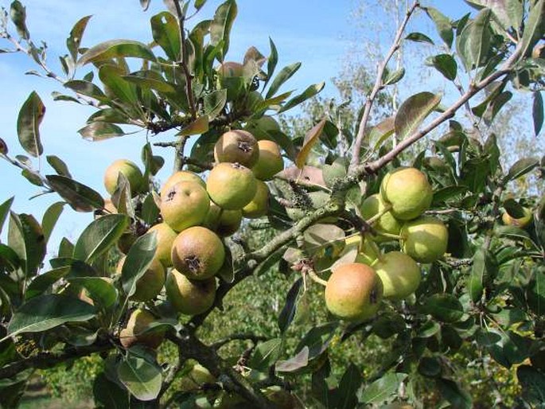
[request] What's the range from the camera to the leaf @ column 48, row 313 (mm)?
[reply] 674 millimeters
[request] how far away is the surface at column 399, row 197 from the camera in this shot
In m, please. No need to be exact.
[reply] 0.77 meters
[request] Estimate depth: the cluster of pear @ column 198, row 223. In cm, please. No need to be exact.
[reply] 77 centimeters
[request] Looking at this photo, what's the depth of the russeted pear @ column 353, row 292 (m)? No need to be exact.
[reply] 0.72 meters
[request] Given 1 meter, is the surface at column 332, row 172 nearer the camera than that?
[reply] Yes
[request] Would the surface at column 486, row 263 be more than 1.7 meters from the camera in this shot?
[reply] No
